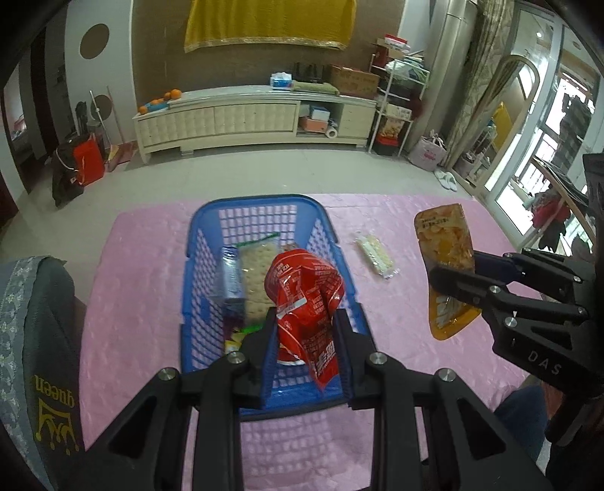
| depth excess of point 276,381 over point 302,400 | 4 inches. |
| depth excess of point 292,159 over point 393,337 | 43 inches. |
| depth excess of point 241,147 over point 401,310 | 43 inches. |
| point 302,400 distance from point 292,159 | 57 inches. |
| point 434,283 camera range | 5 inches. |
